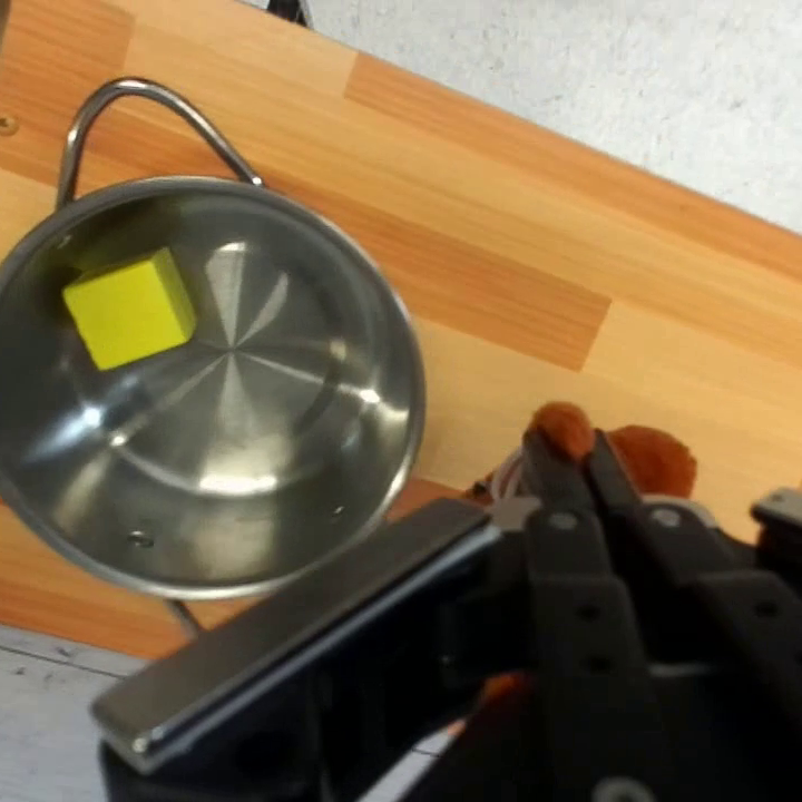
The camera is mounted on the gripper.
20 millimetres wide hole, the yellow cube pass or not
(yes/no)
no
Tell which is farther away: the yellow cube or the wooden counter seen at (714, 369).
the wooden counter
